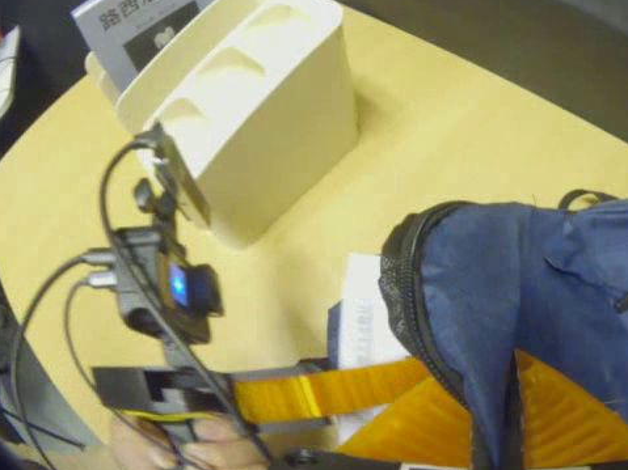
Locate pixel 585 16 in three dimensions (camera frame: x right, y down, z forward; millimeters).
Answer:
(258, -262, 326)

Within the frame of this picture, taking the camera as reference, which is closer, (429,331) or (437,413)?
(437,413)

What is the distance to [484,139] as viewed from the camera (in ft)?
1.579

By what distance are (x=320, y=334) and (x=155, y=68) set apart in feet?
1.278

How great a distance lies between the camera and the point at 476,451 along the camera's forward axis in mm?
86

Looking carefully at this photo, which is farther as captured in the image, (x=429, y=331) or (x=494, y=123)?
(x=494, y=123)

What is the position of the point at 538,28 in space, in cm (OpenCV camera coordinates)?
(23.6, -27.3, 39.1)

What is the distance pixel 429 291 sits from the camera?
0.138 meters

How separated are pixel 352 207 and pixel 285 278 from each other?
119 millimetres

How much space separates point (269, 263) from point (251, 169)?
0.133 m

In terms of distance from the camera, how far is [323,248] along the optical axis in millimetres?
483

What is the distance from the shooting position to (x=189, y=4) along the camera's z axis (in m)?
0.467

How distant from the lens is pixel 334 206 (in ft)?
1.643

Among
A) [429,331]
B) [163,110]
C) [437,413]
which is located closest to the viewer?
[437,413]

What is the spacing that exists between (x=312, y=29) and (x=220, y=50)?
0.100 m

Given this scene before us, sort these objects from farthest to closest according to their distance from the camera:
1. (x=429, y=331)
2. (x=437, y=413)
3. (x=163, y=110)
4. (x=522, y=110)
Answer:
1. (x=522, y=110)
2. (x=163, y=110)
3. (x=429, y=331)
4. (x=437, y=413)

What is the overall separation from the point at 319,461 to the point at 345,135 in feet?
1.487

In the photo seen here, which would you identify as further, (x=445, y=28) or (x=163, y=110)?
(x=445, y=28)

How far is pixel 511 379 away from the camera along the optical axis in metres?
0.119

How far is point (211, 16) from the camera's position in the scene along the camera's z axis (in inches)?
18.27

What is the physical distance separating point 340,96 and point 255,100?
11.6 cm

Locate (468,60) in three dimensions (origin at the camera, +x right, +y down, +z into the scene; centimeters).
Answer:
(20.6, -28.7, 54.5)

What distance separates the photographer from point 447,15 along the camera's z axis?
0.497 meters
